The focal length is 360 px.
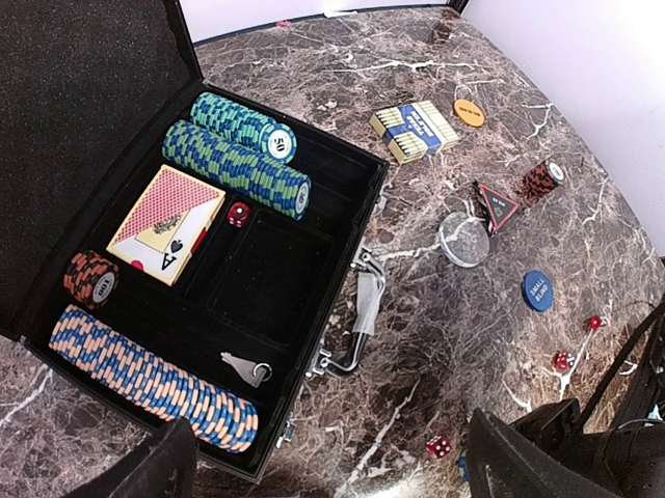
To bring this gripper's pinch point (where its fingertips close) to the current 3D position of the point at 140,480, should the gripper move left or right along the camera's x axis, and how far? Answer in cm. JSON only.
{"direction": "left", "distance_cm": 4.3}

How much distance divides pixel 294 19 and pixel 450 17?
332mm

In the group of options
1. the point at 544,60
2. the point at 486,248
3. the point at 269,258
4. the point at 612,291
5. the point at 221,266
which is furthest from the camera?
the point at 544,60

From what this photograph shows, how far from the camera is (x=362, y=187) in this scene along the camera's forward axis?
0.328 m

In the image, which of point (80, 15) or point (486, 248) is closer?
point (80, 15)

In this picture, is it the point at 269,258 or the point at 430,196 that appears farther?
the point at 430,196

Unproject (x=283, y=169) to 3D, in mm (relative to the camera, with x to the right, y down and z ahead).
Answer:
(-34, -67, 289)

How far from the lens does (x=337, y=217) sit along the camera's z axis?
0.318 m

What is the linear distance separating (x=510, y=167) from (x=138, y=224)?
444mm

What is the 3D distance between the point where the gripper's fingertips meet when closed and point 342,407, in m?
0.192

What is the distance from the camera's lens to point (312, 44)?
434 millimetres

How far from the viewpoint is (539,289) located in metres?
0.357

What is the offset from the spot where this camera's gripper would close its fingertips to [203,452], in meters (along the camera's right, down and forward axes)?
(-0.084, 0.083, 0.113)

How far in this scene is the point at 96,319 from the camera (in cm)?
22.4

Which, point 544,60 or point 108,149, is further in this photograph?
point 544,60

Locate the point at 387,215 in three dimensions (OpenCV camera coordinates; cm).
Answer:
(6.3, -3.5, 34.9)

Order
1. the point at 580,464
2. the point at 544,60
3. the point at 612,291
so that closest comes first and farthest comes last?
the point at 580,464 → the point at 612,291 → the point at 544,60

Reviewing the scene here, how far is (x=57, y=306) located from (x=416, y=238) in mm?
325

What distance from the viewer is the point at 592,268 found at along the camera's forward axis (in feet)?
1.316

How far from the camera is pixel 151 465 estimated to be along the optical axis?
66 mm

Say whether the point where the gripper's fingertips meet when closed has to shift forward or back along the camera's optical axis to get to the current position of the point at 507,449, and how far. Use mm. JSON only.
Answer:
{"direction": "back", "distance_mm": 24}

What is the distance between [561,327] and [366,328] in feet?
0.836

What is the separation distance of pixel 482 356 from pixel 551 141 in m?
0.397

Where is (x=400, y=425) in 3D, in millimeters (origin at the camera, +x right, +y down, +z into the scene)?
(65, 148, 273)

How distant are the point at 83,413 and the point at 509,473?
0.290m

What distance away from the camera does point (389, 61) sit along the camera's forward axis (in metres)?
0.455

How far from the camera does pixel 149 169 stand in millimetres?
278
